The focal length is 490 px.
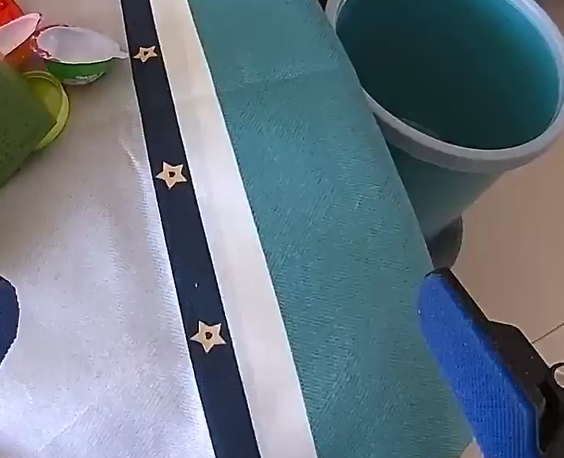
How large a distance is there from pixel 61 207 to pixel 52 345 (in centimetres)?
7.9

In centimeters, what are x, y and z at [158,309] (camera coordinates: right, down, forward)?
(-6.1, 4.2, 23.7)

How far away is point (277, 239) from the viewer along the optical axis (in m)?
0.252

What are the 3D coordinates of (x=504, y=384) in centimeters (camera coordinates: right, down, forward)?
(4.0, 2.9, 7.8)

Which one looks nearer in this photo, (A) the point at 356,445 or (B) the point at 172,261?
(A) the point at 356,445

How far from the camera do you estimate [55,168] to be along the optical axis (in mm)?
262

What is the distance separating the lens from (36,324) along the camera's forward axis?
0.230 m

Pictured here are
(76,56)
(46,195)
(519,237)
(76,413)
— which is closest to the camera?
(76,413)

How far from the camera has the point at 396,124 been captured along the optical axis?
34.4cm

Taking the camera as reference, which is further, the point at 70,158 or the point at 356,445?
the point at 70,158

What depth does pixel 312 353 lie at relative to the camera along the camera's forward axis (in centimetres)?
23.3

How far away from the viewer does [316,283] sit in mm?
245

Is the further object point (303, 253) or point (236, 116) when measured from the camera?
point (236, 116)

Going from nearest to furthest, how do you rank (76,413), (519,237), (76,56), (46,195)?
1. (76,413)
2. (46,195)
3. (76,56)
4. (519,237)

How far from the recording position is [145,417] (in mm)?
219

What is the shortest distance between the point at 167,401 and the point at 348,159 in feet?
0.522

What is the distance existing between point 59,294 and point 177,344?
0.069 metres

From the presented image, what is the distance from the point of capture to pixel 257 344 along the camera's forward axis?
0.766 feet

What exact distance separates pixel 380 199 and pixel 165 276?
0.120 metres

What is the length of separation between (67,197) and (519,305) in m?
0.722

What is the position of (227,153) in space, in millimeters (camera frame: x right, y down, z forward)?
(-30, -42, 269)

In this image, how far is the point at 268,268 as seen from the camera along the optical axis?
9.73 inches

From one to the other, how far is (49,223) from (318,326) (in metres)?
0.155
